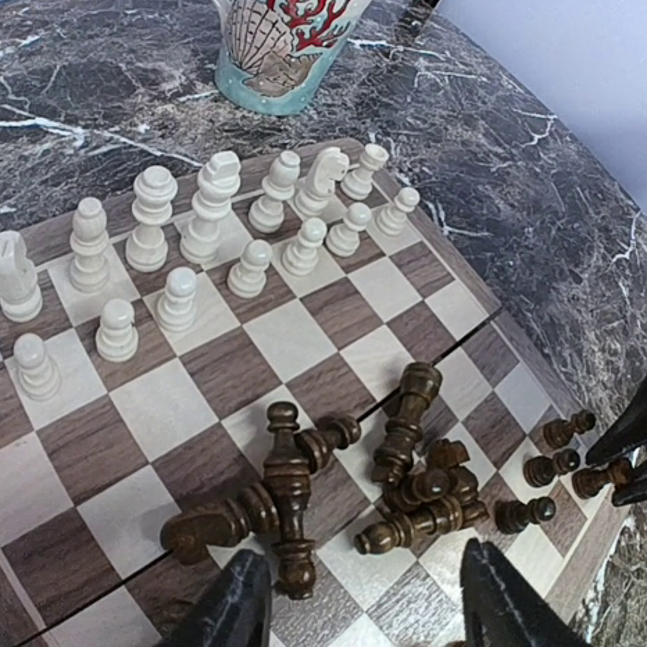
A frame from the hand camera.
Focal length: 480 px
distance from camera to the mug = 249 mm
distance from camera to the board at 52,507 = 125 mm
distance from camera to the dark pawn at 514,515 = 187 mm
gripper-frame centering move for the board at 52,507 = left 101 mm, down 21 mm
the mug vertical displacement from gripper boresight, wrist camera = up 143 mm
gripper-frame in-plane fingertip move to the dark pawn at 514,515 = right 66 mm, down 68 mm
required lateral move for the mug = left
